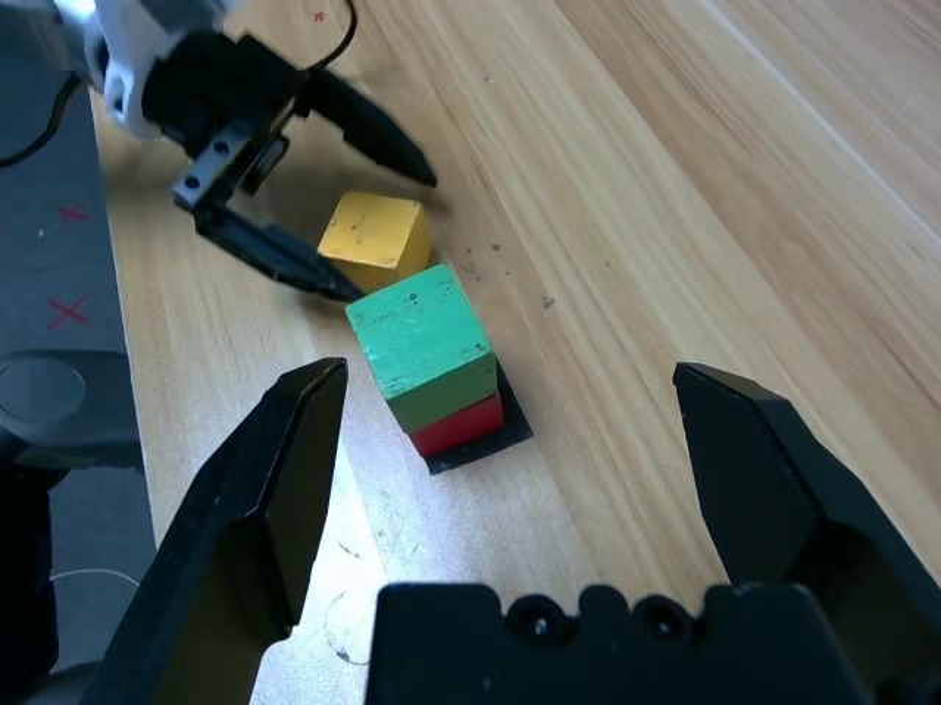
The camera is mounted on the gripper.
Do you know how wide the green block seen at x=419, y=331 is? A rough figure will do. Say it as you would aloud.

four centimetres

Which one is closer up, the green block seen at x=419, y=331 or the red block seen at x=481, y=417?

the green block

Range to the yellow block seen at x=377, y=241? A rough figure will do. Say it as you would aloud.

twenty-seven centimetres

